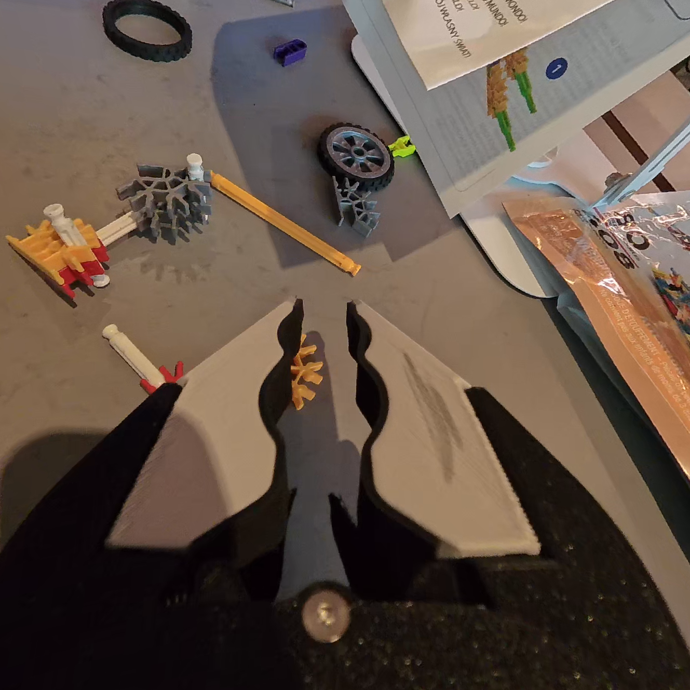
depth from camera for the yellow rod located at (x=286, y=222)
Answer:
~20.0 cm
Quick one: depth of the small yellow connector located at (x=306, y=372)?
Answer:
~17.1 cm
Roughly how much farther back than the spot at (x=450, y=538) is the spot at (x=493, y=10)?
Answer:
~3.9 cm
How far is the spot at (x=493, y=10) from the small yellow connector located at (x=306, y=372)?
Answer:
~12.6 cm
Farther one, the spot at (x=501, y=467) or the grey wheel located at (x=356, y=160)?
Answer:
the grey wheel located at (x=356, y=160)
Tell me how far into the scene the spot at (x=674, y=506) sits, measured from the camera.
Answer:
~20.9 cm
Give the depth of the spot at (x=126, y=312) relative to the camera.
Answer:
~16.2 cm
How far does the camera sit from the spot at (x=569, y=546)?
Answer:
~6.5 cm
